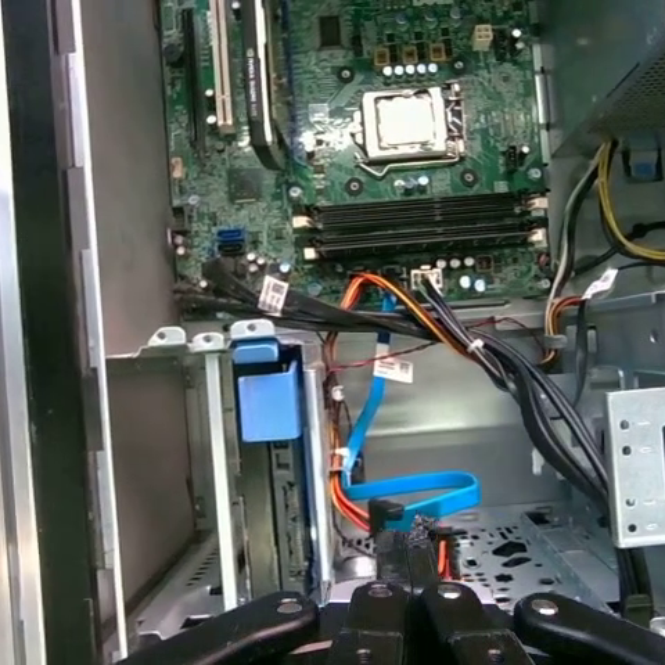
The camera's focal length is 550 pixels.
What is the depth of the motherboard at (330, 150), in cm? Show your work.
Real size ≈ 24.3 cm
Opposite edges: (169, 150), (541, 150)
Apparent size = 541 - 169 = 372 px
Distance = focal length × real size / apparent size = 550 × 24.3 / 372 = 35.9 cm
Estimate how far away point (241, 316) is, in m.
0.303
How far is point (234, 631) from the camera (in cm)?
10.2
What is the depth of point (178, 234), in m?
0.350
